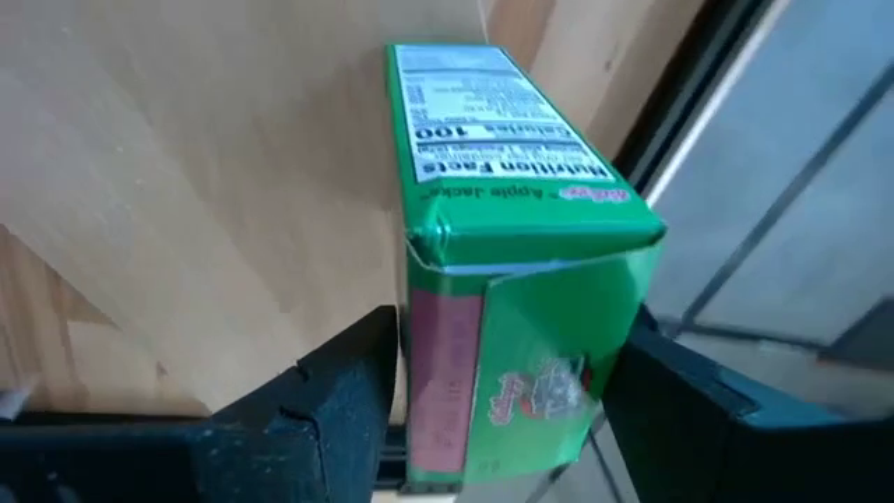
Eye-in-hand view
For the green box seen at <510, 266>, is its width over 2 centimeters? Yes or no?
Yes.
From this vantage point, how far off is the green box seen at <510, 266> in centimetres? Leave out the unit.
6.9
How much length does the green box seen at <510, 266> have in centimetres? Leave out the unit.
10.1
